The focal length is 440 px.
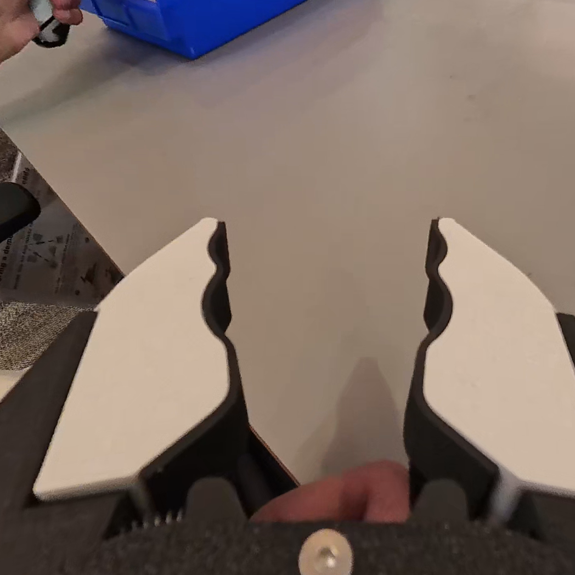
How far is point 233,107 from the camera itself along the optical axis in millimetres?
344

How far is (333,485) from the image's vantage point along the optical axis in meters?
0.17

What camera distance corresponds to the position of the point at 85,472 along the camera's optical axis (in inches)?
2.64

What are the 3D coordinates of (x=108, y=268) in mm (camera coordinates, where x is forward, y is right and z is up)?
(772, -290, 37)

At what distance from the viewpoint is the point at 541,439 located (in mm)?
65

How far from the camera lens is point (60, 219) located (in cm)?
71.3

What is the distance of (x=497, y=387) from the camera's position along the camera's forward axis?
7.3cm

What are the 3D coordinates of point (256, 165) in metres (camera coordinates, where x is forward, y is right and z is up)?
(0.290, -0.018, 0.082)

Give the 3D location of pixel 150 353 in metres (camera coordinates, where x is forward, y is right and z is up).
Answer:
(0.084, -0.024, -0.011)

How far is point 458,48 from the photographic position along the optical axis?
0.33 m

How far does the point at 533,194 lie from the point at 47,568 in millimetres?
245

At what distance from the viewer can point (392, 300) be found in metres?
0.20

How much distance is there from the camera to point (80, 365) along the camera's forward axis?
83 millimetres
